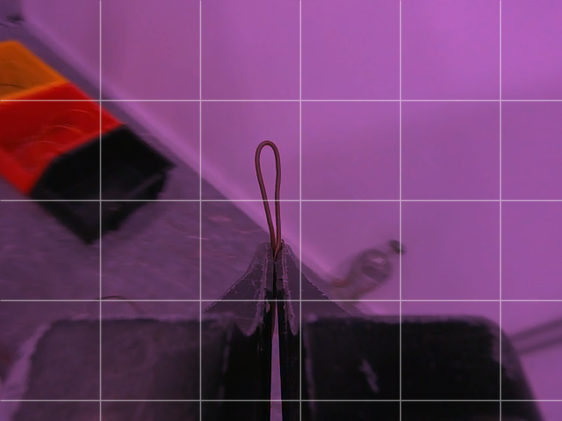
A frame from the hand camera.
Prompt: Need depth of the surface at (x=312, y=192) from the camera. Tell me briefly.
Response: Around 63.5 cm.

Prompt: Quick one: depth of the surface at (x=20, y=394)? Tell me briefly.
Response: Roughly 3.0 cm.

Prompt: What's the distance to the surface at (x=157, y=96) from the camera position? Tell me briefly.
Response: About 69.9 cm.

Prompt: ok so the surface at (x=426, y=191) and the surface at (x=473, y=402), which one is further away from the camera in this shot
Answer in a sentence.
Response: The surface at (x=426, y=191) is further.

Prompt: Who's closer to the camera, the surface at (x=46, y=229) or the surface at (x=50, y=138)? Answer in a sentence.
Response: I'd say the surface at (x=46, y=229).

